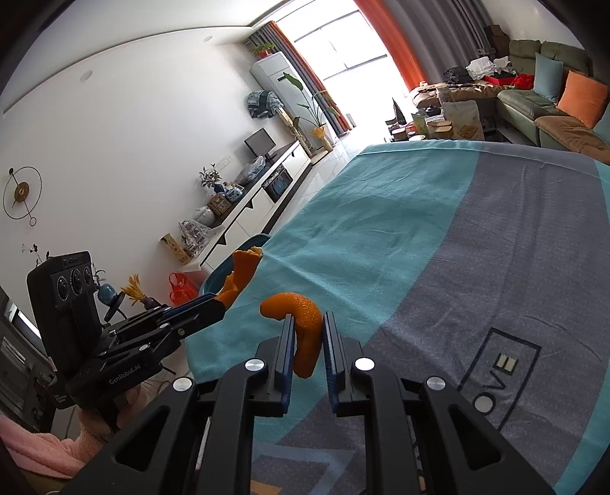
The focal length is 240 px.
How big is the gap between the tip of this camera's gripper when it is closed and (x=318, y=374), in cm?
3.6

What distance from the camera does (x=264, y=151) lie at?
8.358 ft

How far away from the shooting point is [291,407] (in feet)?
0.42

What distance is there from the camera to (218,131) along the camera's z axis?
2.15 m

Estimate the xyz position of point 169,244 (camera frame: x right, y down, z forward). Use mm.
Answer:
(-1081, -150, 1606)

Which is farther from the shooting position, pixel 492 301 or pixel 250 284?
pixel 250 284

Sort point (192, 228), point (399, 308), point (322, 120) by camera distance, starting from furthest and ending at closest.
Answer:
point (322, 120)
point (192, 228)
point (399, 308)

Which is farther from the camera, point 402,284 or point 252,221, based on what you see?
point 252,221

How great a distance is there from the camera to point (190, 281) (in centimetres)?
159.5

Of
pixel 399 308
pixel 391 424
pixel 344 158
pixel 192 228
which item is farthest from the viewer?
pixel 344 158

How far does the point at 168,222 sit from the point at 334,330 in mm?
2034

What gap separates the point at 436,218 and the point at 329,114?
11.746 ft

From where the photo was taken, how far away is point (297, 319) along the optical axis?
12.4 cm

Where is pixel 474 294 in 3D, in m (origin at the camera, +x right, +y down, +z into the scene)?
(0.102, 0.019, 0.117)

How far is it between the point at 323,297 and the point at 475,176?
188mm

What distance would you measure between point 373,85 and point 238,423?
383.3 cm

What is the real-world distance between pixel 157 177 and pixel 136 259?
73.2 cm

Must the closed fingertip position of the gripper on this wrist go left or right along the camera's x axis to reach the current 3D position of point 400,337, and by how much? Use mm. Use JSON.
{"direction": "right", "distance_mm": 54}

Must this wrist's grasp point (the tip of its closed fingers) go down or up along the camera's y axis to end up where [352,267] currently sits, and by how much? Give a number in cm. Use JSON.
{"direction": "up", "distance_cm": 3.3}

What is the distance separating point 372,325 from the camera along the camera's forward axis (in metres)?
0.14

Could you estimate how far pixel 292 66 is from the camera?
8.033 ft

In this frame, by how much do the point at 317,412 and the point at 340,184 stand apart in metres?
0.27

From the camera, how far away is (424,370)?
0.10 meters

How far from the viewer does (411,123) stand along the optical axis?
0.91m

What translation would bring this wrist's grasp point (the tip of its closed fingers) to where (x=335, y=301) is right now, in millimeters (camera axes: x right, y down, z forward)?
(20, -8, 43)

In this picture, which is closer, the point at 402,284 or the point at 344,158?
the point at 402,284

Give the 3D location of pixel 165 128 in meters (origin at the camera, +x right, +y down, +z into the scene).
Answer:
(-1.343, -1.274, 1.649)
